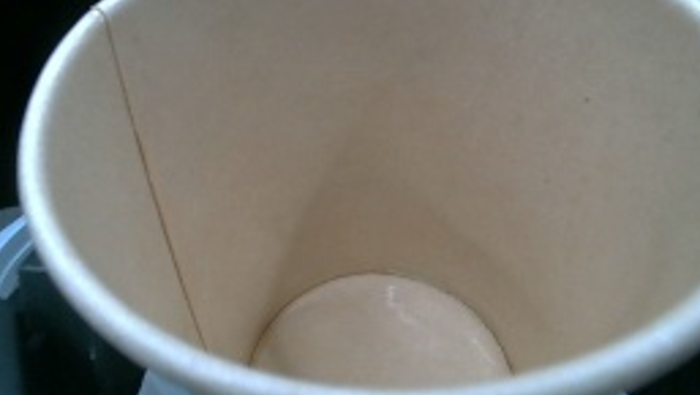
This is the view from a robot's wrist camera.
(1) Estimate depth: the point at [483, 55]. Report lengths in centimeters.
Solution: 10.5 cm
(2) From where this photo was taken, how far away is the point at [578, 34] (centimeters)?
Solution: 9.0 cm
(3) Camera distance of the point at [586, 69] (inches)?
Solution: 3.6 in
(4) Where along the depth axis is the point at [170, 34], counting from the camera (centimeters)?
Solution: 8.8 cm
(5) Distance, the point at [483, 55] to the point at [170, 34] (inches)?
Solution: 2.1 in
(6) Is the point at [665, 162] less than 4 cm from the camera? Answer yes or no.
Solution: No
